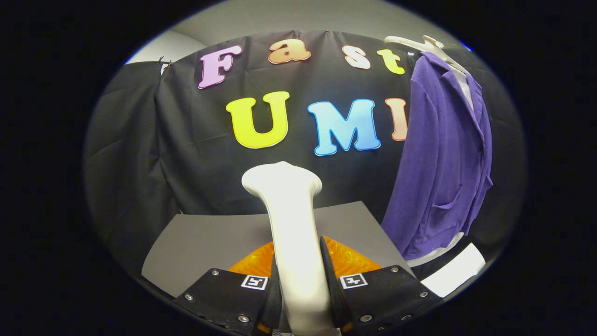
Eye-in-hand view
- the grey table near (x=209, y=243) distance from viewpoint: 9 inches.
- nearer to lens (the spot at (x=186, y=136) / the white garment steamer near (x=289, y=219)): The white garment steamer near (x=289, y=219).
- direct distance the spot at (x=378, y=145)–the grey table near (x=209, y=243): 35 inches.
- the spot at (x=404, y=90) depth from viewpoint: 26 inches.
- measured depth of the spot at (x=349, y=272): 3 inches.
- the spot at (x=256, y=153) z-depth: 30 inches.
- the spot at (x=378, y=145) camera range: 31 inches.
